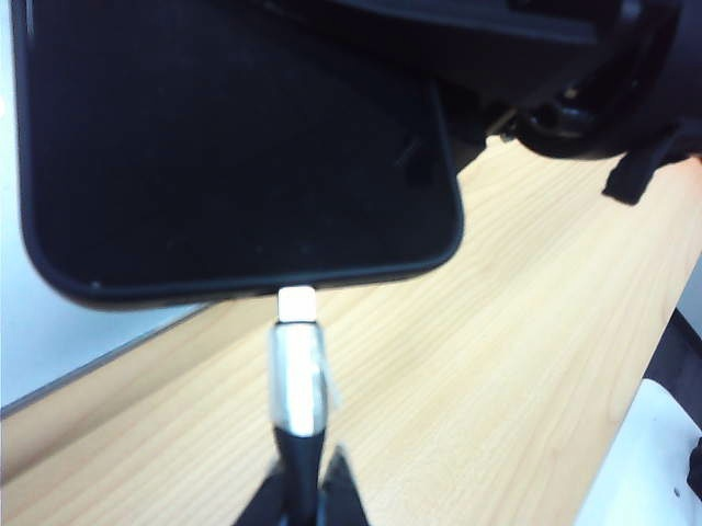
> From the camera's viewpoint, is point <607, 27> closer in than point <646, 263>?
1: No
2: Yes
2
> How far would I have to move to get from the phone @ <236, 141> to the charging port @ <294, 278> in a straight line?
2.7 centimeters
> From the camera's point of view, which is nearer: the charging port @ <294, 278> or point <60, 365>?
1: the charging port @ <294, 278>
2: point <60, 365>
1
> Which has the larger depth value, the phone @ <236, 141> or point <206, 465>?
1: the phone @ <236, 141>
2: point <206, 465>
2
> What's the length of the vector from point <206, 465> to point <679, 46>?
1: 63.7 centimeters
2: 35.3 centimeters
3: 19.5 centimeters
3
